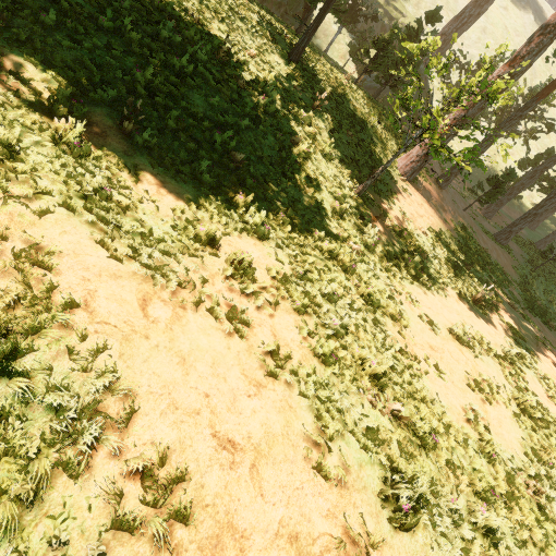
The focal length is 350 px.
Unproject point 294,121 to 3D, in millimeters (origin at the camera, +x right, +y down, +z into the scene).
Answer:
(581, -5772, 12762)

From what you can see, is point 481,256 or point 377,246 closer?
point 377,246

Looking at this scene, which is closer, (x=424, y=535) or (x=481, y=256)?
(x=424, y=535)

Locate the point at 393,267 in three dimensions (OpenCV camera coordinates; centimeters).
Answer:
(374, -36, 1185)

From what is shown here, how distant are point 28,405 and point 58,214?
2.80 m

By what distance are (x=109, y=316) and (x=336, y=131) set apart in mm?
13064

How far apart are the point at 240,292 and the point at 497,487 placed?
589cm

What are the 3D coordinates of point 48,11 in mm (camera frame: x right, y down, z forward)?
(-5189, -6025, 7311)

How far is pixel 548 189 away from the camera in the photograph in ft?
105

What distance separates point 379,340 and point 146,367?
546cm

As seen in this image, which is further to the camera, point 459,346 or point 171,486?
point 459,346

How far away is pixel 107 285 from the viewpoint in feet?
14.7

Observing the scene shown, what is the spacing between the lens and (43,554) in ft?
8.46

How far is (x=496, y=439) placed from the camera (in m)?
8.03

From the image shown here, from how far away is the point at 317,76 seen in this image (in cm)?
1603

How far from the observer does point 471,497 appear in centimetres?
626

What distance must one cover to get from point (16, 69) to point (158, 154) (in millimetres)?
2952

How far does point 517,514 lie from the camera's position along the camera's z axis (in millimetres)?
6572

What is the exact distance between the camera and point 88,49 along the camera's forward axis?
7.65m

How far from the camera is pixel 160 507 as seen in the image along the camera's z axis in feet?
10.7

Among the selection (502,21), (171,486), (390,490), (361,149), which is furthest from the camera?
(502,21)

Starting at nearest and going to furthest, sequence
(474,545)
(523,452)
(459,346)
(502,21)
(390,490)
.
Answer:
(390,490)
(474,545)
(523,452)
(459,346)
(502,21)

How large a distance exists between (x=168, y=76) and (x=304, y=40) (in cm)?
828
